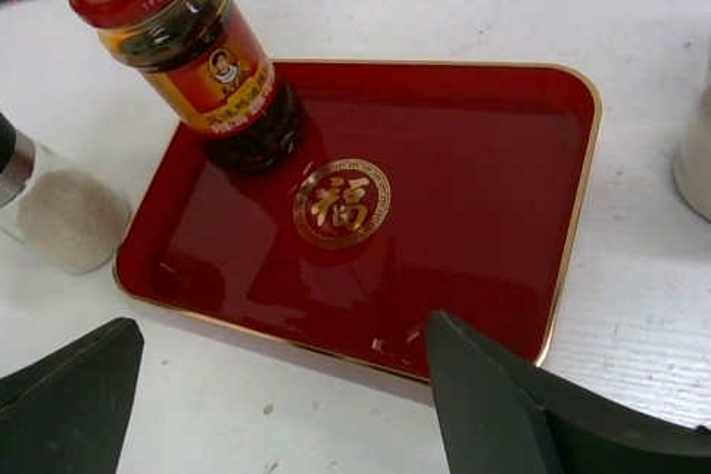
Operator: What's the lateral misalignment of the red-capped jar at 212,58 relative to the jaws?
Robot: 3.5 centimetres to the left to line up with the red-capped jar at 212,58.
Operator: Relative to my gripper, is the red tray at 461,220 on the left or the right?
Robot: Hmm, right.
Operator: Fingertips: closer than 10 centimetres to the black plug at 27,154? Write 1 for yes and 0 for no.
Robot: This photo doesn't show any black plug.
